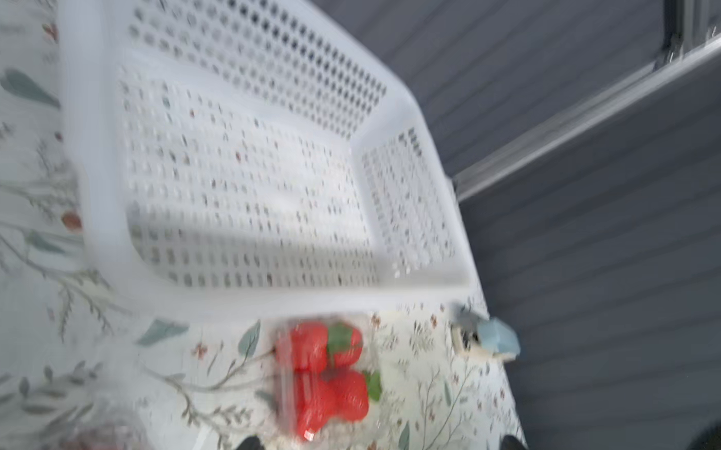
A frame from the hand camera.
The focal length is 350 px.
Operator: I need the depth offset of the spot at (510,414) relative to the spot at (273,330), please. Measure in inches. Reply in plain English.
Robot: Along the depth axis, the spot at (510,414) lies beyond the spot at (273,330) by 9.7 in.
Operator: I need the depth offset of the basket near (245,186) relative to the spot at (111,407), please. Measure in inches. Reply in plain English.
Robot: Along the depth axis, the basket near (245,186) lies beyond the spot at (111,407) by 5.3 in.
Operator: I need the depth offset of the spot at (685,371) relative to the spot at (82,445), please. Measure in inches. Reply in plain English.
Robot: Along the depth axis, the spot at (685,371) lies beyond the spot at (82,445) by 11.8 in.
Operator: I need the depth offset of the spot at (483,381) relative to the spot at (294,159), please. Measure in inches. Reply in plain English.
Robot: Along the depth axis, the spot at (483,381) lies beyond the spot at (294,159) by 4.7 in.
